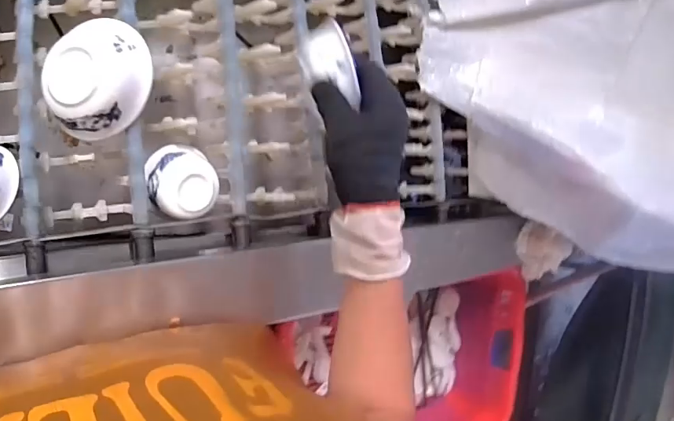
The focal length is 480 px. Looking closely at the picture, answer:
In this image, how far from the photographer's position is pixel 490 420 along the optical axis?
90.6 cm

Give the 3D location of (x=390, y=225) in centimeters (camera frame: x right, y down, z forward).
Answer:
(4.4, 1.2, 39.1)

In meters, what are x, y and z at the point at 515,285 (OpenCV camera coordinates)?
(0.356, 0.135, 0.900)

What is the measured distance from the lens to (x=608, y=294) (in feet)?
5.029

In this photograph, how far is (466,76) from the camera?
622 millimetres

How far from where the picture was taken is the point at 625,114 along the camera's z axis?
2.219 feet

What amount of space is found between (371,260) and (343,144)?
9.7 cm

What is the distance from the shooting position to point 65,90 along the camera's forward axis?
1.162 feet

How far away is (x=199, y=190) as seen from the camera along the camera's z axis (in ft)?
1.436

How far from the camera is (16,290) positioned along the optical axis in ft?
1.100

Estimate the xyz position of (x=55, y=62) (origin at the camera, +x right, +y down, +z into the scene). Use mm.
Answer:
(-232, -136, 351)

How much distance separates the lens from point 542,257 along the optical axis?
741mm

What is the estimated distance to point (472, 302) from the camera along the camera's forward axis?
1.017 metres
